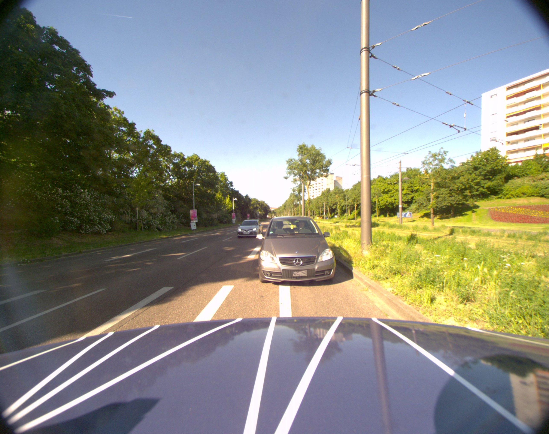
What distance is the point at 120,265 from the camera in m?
7.59

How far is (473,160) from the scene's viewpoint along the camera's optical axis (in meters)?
36.0

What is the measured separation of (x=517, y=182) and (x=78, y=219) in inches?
2372

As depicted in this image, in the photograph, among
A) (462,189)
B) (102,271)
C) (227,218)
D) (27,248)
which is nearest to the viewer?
(102,271)

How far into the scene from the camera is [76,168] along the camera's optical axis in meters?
10.4

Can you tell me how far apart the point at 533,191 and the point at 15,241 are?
6073cm

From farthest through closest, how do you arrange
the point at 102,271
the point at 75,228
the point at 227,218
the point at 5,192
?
the point at 227,218 → the point at 75,228 → the point at 5,192 → the point at 102,271

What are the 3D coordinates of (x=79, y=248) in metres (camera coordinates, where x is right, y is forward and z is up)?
(-11.63, 11.62, -1.87)

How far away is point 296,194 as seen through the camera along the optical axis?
101 feet

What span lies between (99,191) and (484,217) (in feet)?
173

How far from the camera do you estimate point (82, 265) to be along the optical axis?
7943 millimetres

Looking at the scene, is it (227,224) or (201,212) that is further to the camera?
(227,224)

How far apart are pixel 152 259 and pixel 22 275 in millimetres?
3774

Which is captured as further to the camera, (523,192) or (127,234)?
(523,192)

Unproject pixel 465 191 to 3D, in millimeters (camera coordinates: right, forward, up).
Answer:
(38727, 39509, 5051)

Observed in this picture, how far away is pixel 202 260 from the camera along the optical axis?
26.6ft

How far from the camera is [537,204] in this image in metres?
30.2

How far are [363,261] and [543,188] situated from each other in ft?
157

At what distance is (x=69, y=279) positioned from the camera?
6.02 metres

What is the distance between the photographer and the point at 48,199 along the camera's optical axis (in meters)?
13.3

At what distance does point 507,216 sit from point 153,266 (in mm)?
44527

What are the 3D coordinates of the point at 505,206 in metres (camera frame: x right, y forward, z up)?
(38.31, 32.30, 1.70)

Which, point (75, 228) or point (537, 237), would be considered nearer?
point (537, 237)
